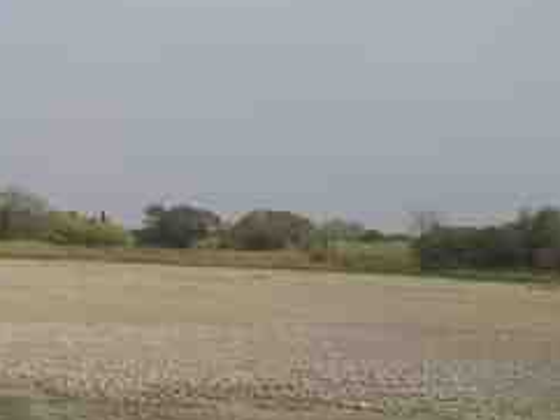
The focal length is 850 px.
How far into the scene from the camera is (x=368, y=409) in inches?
306

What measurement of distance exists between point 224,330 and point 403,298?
13.9 meters

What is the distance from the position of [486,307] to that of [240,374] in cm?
1564

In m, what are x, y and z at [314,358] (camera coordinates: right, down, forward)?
(0.43, 1.95, 11.13)

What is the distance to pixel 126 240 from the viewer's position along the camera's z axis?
63396mm

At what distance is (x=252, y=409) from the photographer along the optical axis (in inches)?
292

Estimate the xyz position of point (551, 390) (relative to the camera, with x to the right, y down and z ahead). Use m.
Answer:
(2.93, 2.01, 9.71)

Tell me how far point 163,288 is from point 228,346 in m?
14.9

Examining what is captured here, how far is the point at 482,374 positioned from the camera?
1063 centimetres

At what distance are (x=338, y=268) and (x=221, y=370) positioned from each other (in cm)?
4064

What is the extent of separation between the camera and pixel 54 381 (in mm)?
8128

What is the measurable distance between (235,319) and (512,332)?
16.9 feet

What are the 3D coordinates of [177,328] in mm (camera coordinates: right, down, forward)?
(-1751, 2024, 14221)

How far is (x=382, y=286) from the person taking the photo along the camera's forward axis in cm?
3435

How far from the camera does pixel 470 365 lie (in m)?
11.4

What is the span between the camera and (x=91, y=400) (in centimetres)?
734

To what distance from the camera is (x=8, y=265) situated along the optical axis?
36.7m
